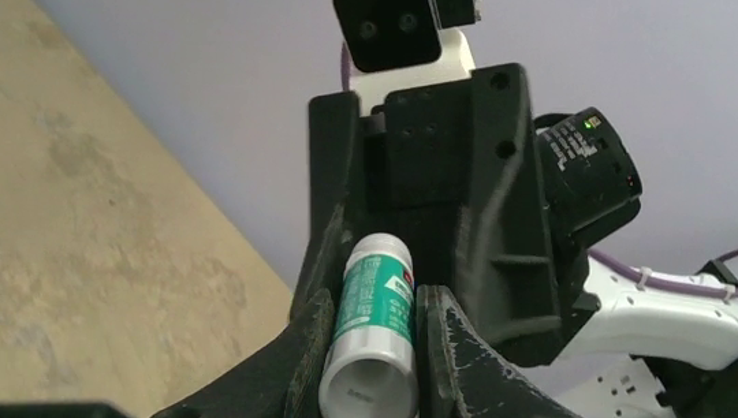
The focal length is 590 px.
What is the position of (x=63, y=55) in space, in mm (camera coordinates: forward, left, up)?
(724, 361, 183)

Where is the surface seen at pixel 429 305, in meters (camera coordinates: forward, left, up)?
(0.124, -0.013, -0.020)

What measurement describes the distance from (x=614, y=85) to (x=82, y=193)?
0.607 metres

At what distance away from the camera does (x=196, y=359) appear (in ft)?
1.941

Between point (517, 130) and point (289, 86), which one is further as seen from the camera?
point (289, 86)

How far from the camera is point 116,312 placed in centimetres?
55.0

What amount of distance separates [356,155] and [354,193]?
0.060ft

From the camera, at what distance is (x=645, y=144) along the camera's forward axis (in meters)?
0.708

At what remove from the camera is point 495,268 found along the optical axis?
19.2cm

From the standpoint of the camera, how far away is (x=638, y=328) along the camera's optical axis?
0.412 meters

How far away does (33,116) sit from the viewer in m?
0.619

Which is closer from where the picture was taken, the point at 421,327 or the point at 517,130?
the point at 421,327

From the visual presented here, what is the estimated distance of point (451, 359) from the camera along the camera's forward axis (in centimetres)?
9.5

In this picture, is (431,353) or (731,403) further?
(731,403)

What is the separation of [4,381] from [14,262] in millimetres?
106

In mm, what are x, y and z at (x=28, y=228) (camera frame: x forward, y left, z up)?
(527, 291, -17)

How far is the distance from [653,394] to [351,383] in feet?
1.627

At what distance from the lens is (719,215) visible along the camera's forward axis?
71.9 centimetres

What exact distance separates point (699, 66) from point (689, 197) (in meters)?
0.166

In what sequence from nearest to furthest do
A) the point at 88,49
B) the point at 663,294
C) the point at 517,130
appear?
the point at 517,130
the point at 663,294
the point at 88,49

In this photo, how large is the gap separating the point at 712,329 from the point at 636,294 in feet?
0.270

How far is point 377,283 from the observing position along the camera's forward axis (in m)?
0.134

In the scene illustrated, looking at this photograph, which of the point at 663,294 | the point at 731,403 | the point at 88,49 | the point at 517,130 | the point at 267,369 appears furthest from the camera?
the point at 88,49
